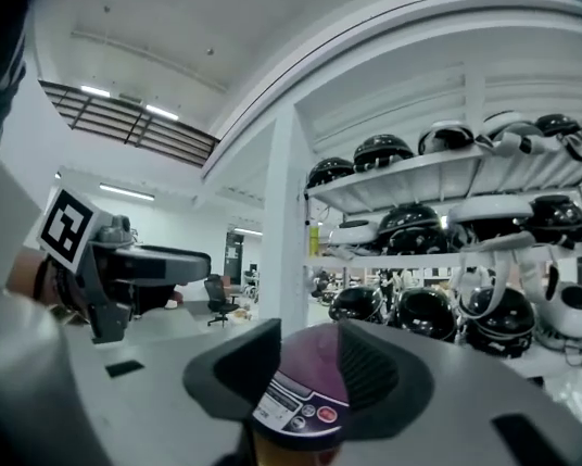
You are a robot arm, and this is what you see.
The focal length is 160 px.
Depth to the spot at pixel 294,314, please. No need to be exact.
approx. 91 cm
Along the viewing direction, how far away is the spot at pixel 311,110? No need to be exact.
approx. 116 cm
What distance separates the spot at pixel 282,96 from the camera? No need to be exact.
approx. 129 cm
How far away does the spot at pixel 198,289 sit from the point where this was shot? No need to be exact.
approx. 379 cm
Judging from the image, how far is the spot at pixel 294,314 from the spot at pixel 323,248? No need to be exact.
approx. 43 cm
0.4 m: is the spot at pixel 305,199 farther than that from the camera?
yes
